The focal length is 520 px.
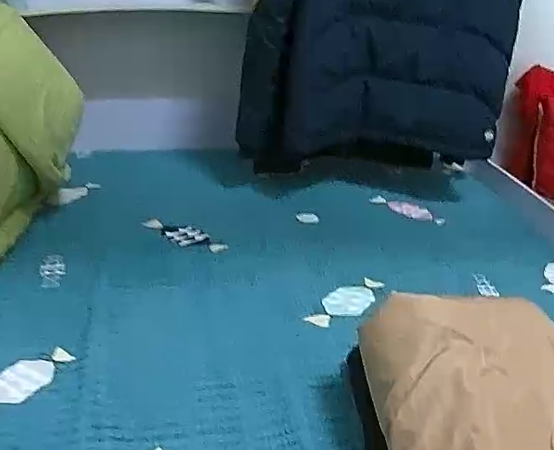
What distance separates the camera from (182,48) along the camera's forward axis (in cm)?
127.9

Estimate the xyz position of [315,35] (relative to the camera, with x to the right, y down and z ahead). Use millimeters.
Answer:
(72, -368, 962)

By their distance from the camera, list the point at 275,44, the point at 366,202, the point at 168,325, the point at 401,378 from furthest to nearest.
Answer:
the point at 366,202, the point at 275,44, the point at 168,325, the point at 401,378

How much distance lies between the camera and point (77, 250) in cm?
89.0

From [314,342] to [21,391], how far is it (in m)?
0.41

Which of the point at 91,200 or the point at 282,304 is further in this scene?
the point at 91,200

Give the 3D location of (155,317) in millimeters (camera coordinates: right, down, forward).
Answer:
(-177, 131, 745)

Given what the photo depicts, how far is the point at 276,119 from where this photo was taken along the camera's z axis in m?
1.06

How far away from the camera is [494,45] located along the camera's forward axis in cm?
101.6

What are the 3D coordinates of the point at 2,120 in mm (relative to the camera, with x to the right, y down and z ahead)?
(-459, -197, 794)

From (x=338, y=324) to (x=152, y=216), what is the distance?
0.45 meters

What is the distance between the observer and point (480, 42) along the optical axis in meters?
1.02

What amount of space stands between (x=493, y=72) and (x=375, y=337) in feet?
2.49

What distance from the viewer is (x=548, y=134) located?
1.46m

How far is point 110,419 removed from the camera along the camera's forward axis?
565 mm

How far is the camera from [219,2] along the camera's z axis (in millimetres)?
1118

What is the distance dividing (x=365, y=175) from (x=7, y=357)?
3.195ft

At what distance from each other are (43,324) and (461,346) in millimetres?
564

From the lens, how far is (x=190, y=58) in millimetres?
1296

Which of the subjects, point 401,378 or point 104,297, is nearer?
point 401,378

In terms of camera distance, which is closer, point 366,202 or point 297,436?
point 297,436

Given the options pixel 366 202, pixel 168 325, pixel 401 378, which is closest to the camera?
pixel 401 378

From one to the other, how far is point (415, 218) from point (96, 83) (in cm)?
85.1
